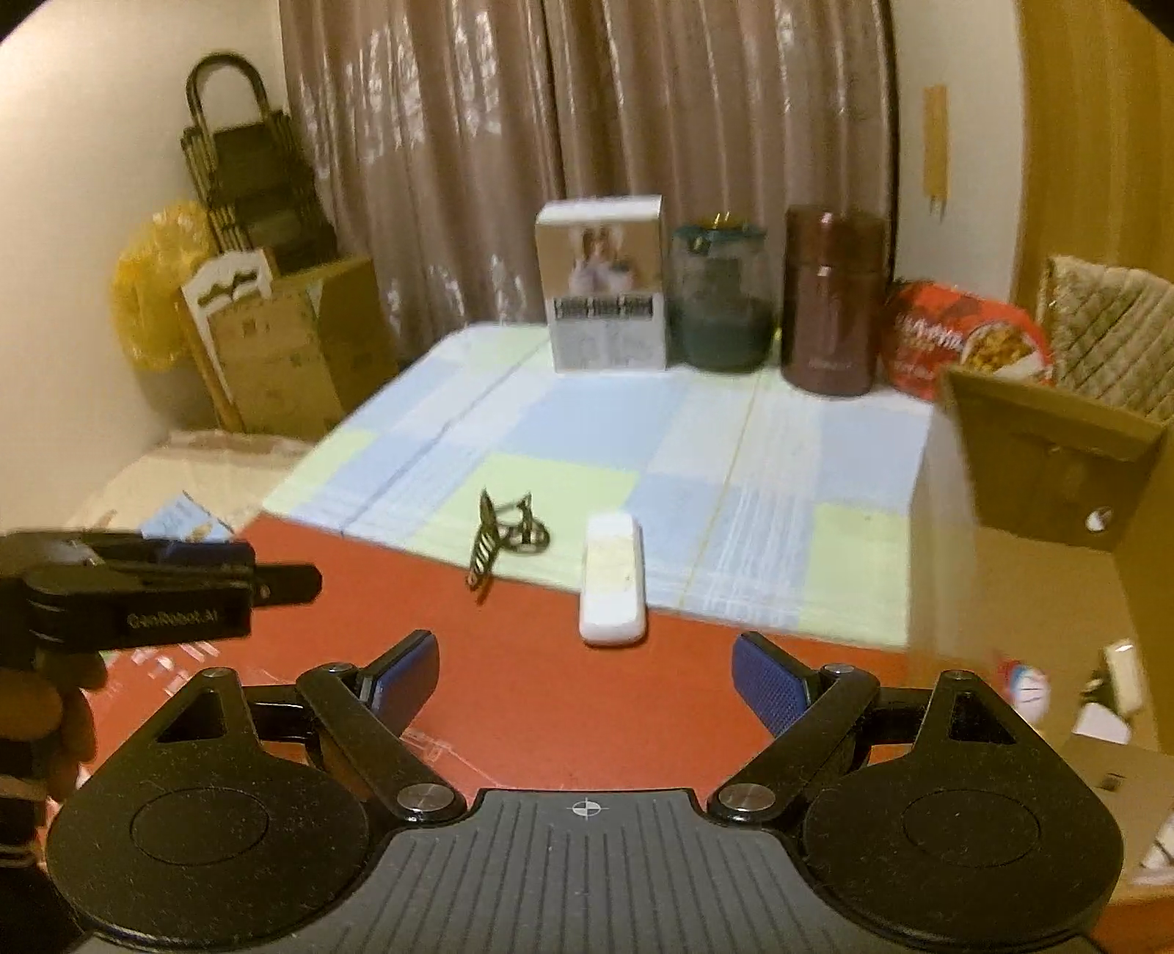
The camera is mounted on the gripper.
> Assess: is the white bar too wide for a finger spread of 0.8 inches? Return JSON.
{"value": true}
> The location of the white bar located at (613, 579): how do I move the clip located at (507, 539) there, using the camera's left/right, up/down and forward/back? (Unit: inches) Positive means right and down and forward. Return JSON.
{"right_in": 3, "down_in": 1, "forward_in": -2}
